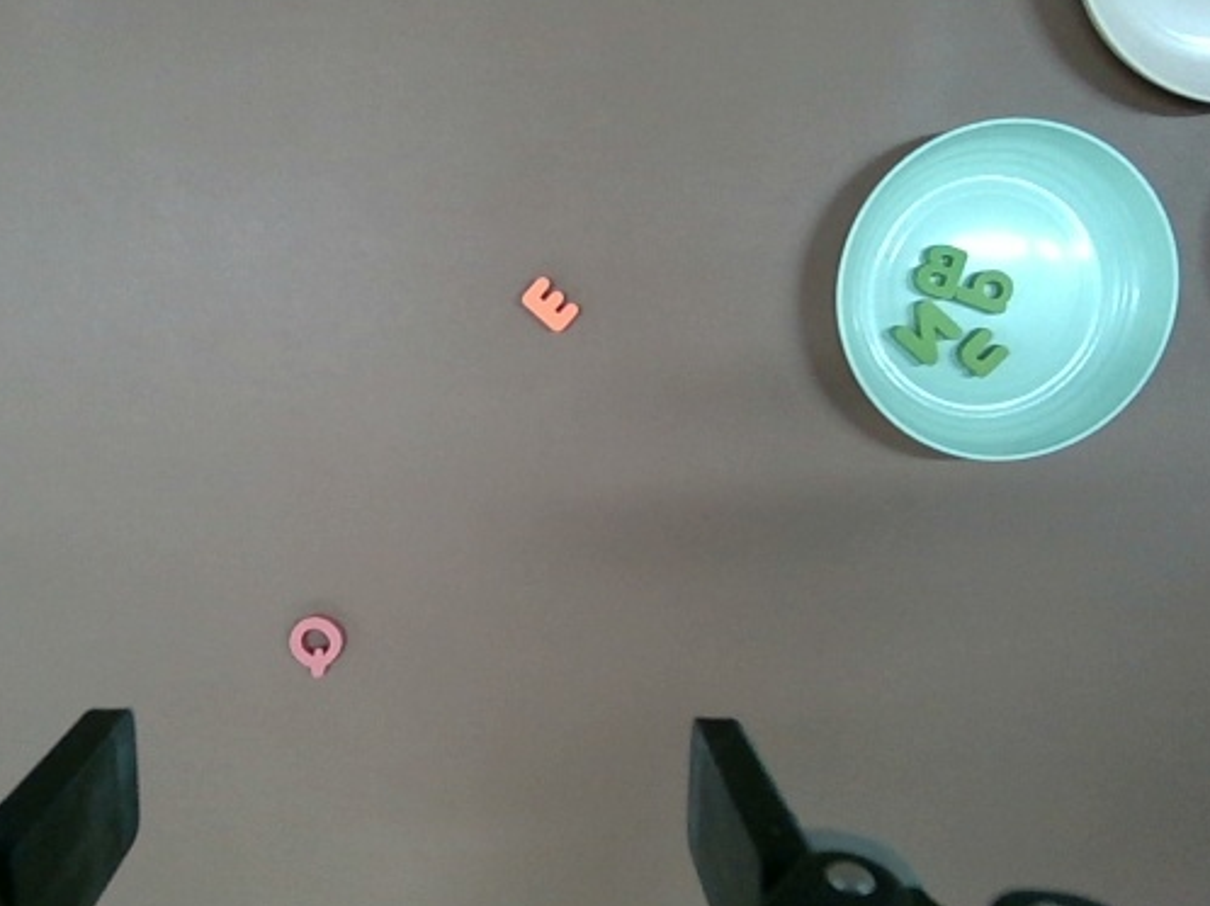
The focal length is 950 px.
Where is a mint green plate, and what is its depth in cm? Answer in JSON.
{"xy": [1036, 200], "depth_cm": 55.9}
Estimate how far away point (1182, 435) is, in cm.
57.8
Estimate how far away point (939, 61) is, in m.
0.558
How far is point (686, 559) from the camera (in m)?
0.591
